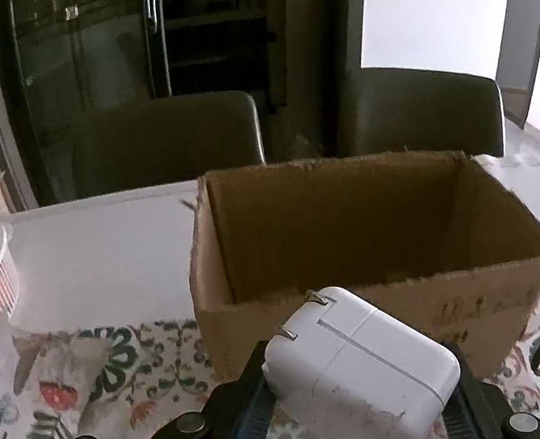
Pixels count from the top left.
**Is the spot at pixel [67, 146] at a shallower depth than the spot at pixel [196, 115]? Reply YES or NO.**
NO

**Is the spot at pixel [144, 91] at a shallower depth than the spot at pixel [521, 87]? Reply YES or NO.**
YES

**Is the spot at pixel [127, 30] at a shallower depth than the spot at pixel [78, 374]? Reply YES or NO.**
NO

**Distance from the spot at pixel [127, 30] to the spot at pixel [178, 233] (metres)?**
1.15 m

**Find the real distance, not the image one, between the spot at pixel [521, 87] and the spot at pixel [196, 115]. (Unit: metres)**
Straight line: 3.33 m.

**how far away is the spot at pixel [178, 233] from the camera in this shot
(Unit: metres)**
I'd say 0.51 m.

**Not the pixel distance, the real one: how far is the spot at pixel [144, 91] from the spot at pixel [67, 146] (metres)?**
Close to 0.45 m.

